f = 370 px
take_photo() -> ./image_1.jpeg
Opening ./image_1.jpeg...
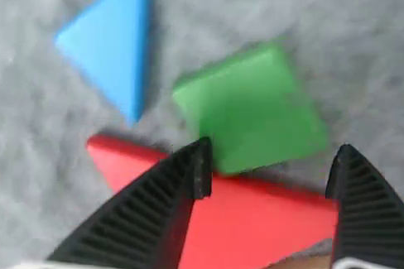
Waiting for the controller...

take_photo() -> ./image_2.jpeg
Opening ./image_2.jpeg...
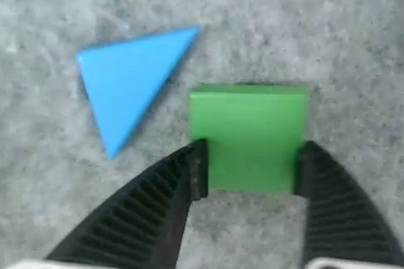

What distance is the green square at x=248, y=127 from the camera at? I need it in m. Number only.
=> 0.112
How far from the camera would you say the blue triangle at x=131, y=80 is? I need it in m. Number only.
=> 0.105
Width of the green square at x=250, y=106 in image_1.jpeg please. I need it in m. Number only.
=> 0.031
